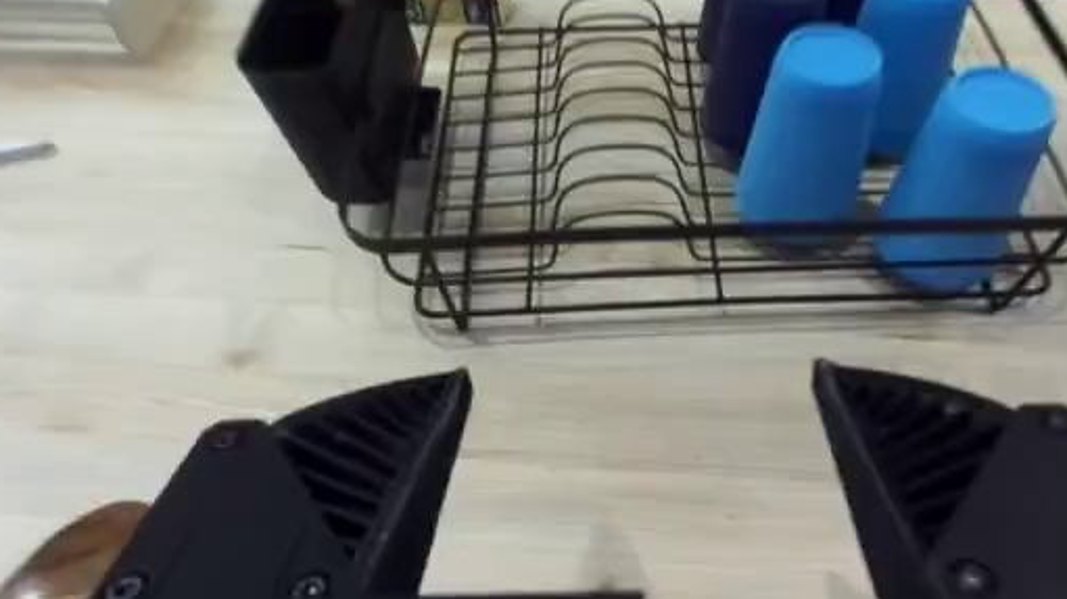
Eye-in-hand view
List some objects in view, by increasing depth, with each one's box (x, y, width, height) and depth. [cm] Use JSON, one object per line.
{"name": "blue plastic cup", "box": [875, 67, 182, 225], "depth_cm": 36.7}
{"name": "blue plastic cup", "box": [735, 23, 148, 200], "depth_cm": 40.9}

